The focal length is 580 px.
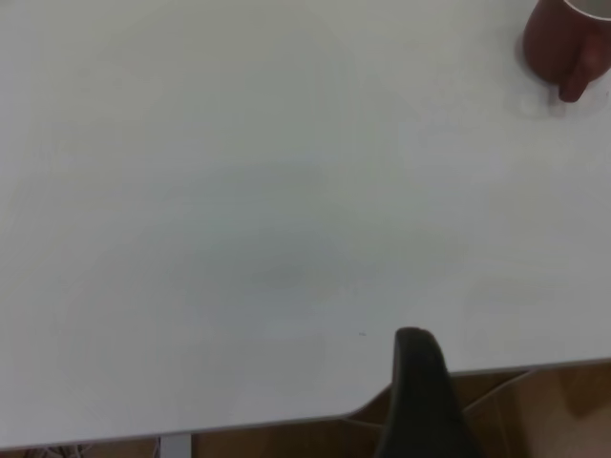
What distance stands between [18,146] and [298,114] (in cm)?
26.2

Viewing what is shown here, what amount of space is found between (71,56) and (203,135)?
16.9cm

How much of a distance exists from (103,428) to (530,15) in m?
0.53

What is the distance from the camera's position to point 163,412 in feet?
1.46

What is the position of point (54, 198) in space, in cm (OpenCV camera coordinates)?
(-22.8, -3.3, 52.4)

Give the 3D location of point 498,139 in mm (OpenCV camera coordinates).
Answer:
(178, -92, 561)

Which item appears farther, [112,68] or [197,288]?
[112,68]

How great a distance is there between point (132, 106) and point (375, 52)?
0.25m

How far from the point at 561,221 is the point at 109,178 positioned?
16.03 inches

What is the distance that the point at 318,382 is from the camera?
1.497 feet

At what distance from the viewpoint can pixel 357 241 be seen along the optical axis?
510mm

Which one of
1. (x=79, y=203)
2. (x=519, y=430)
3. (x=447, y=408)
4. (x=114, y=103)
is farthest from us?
(x=519, y=430)

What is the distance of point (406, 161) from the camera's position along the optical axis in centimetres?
54.8

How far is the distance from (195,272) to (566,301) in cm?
31.1

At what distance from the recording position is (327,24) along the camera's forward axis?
622mm

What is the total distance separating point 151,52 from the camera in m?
0.60

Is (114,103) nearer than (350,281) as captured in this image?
No

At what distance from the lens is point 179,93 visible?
57.8cm

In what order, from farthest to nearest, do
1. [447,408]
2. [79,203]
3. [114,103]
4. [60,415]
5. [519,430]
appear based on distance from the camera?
[519,430], [114,103], [79,203], [60,415], [447,408]

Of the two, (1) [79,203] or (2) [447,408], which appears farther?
(1) [79,203]

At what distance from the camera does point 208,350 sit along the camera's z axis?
0.47 metres

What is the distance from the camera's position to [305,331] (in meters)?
0.47

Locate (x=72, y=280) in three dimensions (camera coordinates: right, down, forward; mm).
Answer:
(-200, 37, 491)
